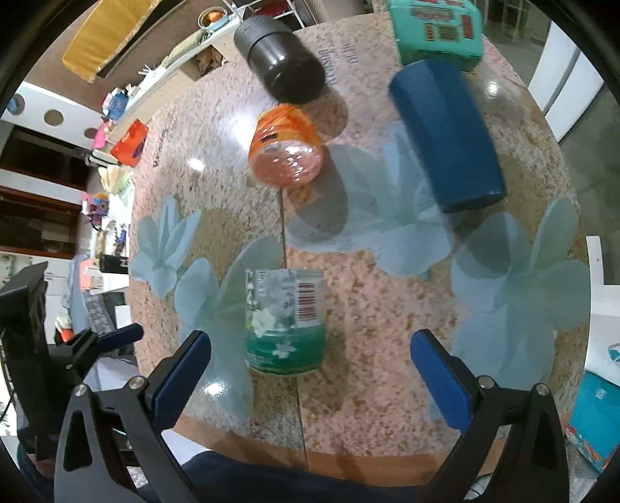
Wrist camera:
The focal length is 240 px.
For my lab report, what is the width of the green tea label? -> ~56 mm
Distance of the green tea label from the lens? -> ~152 mm
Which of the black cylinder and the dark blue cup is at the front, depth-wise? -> The dark blue cup
